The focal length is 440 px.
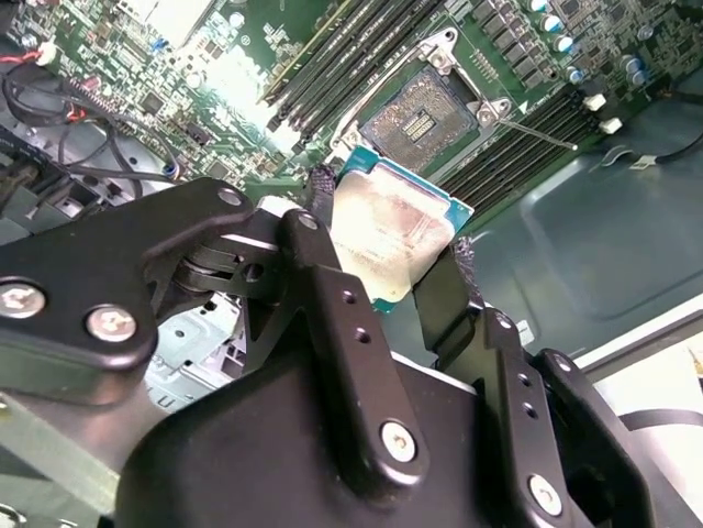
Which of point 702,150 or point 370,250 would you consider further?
point 702,150

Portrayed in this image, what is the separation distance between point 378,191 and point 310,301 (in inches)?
2.51

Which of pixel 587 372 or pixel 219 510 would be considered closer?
pixel 219 510

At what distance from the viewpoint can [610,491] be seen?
8.6 centimetres

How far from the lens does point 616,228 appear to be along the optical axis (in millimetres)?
237

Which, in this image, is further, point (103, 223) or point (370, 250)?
point (370, 250)

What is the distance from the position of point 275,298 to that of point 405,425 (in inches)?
2.18

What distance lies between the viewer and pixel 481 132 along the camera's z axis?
0.283 meters

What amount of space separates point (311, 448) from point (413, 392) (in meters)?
0.027

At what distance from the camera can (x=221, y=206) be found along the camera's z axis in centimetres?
9.9

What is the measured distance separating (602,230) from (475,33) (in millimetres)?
134

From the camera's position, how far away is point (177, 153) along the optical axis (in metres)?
0.300

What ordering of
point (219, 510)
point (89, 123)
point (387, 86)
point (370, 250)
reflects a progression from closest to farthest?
point (219, 510) < point (370, 250) < point (387, 86) < point (89, 123)

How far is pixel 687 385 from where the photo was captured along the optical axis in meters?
0.351

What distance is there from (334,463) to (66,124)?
307 millimetres

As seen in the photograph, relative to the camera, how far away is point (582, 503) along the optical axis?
89mm

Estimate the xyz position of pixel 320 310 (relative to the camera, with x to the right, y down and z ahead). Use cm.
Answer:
(-0.5, 0.9, 8.0)

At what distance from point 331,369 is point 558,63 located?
0.265m

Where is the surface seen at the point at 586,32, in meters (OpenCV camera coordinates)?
(0.137, -0.132, 0.249)

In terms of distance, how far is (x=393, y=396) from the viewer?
69 millimetres

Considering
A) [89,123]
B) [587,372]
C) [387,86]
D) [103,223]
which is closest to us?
[103,223]

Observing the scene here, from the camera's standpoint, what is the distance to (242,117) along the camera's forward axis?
28.4cm

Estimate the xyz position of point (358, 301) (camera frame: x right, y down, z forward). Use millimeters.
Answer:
(2, 8, 86)
